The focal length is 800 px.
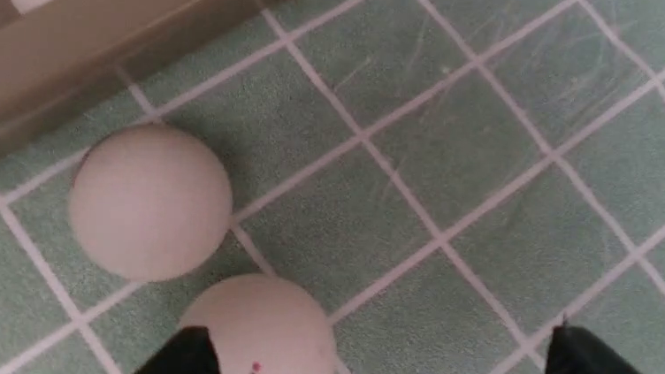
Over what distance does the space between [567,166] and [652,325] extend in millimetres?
54

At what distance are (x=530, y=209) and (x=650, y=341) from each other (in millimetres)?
52

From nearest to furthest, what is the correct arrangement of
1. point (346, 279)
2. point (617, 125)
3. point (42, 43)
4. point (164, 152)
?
1. point (42, 43)
2. point (164, 152)
3. point (346, 279)
4. point (617, 125)

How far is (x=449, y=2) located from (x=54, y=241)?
0.476 ft

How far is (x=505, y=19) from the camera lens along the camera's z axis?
0.27 m

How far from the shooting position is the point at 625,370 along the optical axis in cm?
9.9

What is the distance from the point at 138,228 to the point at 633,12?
187 mm

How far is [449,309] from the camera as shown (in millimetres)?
229

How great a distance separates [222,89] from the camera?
0.24 m

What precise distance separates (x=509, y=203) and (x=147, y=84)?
11.5 centimetres

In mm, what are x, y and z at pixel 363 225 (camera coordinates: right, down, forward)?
(9, 11, 234)

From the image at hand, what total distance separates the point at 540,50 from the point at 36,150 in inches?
6.32

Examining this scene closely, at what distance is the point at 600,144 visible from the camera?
0.836 ft

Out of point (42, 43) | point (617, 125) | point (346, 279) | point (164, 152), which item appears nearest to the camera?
point (42, 43)

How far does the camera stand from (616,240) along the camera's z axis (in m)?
0.24

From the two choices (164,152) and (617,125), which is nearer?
(164,152)

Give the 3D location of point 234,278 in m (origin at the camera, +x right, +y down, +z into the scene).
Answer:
(-0.025, 0.023, 0.202)

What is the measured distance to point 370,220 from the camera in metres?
0.23

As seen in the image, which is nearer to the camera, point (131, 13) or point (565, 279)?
point (131, 13)

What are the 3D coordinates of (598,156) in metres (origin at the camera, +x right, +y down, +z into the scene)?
(0.085, -0.010, 0.253)

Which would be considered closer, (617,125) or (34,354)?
(34,354)

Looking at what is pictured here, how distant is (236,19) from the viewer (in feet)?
0.80

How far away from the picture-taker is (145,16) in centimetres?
14.8
